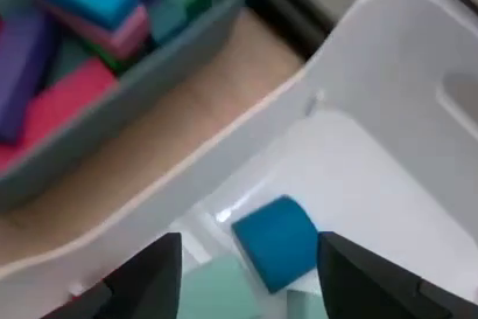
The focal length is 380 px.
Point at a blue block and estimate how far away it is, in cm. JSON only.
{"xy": [275, 233], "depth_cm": 16.6}
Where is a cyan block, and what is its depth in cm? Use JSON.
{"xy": [218, 306], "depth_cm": 15.3}
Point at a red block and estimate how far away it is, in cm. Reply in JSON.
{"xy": [61, 103], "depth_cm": 18.1}
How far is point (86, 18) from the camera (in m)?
0.173
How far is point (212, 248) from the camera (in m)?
0.180
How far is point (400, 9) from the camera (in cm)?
13.5
